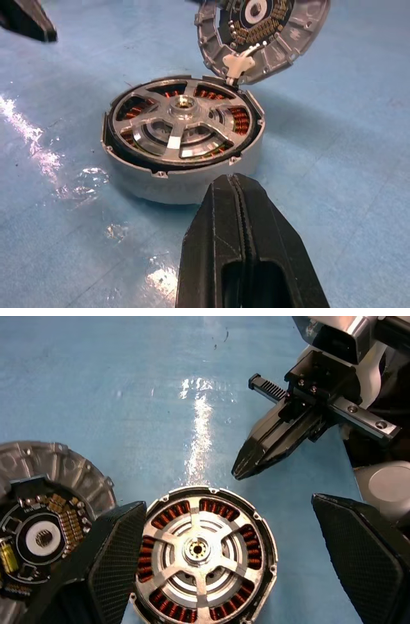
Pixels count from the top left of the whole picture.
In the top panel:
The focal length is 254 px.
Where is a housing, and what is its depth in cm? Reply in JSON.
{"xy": [186, 176], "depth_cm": 12.6}
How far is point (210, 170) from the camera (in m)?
0.127
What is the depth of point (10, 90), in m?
0.255
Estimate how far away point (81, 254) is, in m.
0.130
